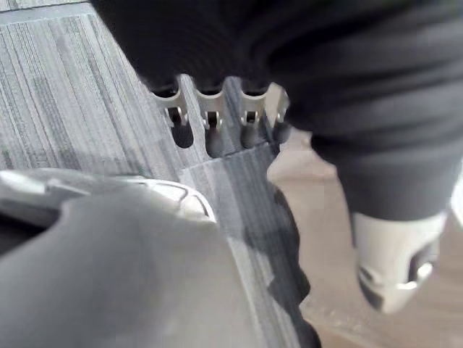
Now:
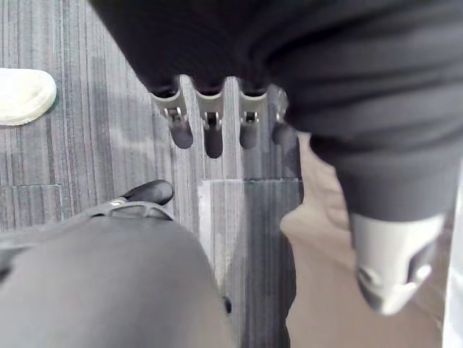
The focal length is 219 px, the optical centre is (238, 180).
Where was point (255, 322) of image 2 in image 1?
[273, 284]
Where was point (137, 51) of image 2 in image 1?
on the gripper
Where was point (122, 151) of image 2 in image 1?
[91, 163]
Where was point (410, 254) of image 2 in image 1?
on the gripper
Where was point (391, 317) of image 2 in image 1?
hidden
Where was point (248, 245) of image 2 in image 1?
[243, 216]
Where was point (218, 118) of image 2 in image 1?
on the gripper
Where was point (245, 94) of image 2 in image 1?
on the gripper
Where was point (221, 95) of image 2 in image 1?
on the gripper
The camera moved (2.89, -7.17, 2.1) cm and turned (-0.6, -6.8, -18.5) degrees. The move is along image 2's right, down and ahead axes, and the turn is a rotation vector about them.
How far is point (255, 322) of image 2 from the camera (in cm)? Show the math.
Match in image 1: (273, 284)
Lens distortion: small
Corrected for the turn = (273, 284) rotated by (0.6, 6.8, 18.5) degrees = (264, 293)
Shift in y = 293 − 322 = -29 px
Pixels from centre = 293 − 180 = 113 px
Depth = (focal length × move down − pixels from centre × move ahead) ÷ shift = (219 × (-7.17) − 113 × 2.1) ÷ (-29) = (-1570.23 − 237.3) ÷ (-29) = -1807.53 ÷ (-29) = 62.3 cm
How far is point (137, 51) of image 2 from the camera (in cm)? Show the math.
Match in image 1: it moves with the camera, so can't triangulate
Depth ≈ 8.0 cm
